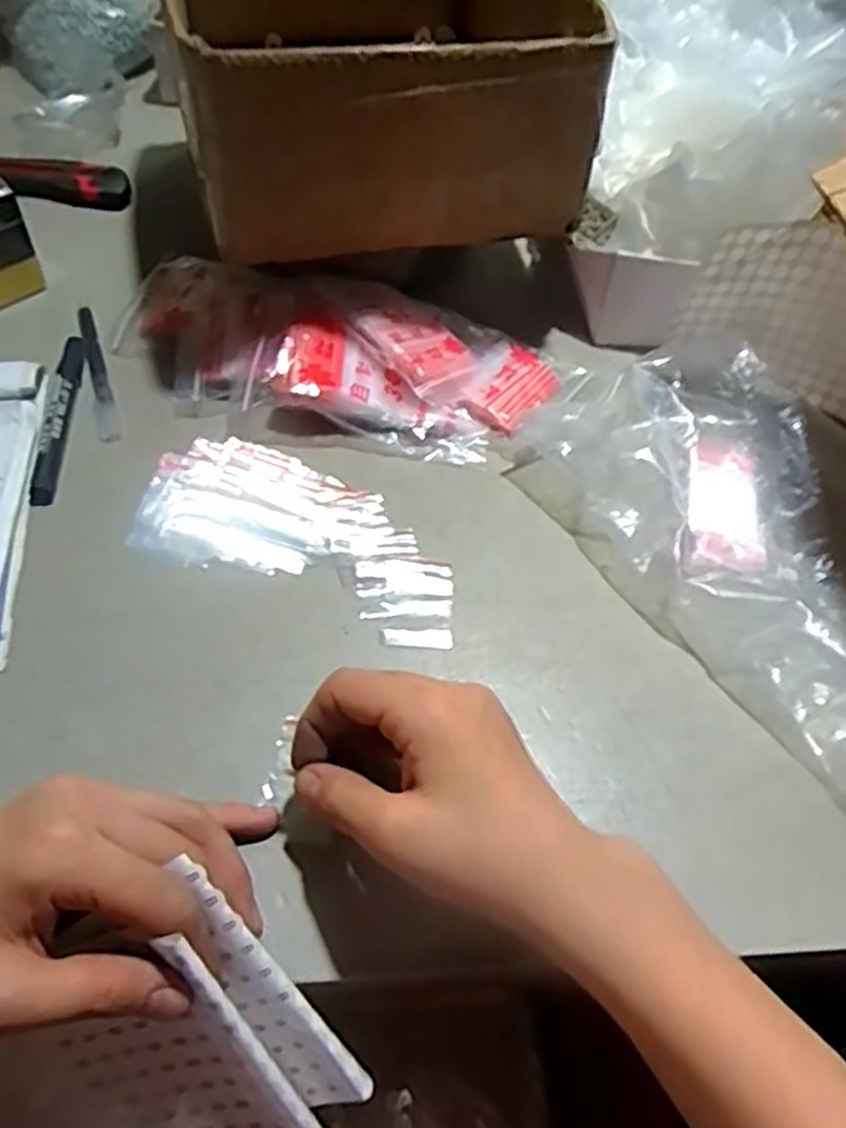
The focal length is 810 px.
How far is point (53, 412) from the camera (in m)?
0.512
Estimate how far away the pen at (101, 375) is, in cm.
54.9
